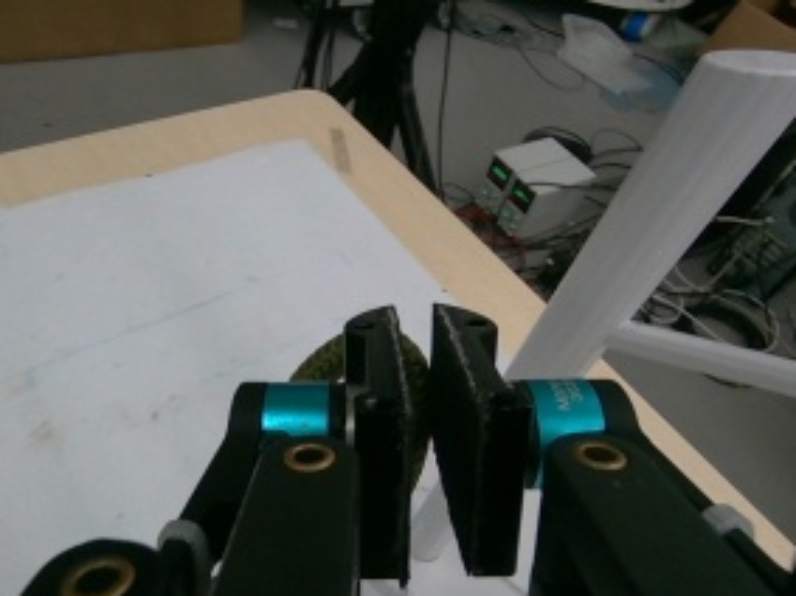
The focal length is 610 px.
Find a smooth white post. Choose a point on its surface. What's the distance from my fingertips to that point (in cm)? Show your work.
Where the fingertips would meet: at (399, 372), depth ≈ 11.2 cm
Smooth white post: at (746, 91), depth ≈ 10.9 cm
Forward = object depth − fingertip depth = 10.9 − 11.2 = -0.3 cm
Right of the fingertips ≈ 6.2 cm
Down from the fingertips ≈ -5.1 cm
Distance = √(forward² + right² + down²) = √((-0.3)² + 6.2² + (-5.1)²) = 8.0 cm
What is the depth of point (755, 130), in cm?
11.3
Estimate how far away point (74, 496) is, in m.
0.30
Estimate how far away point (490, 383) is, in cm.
8.2
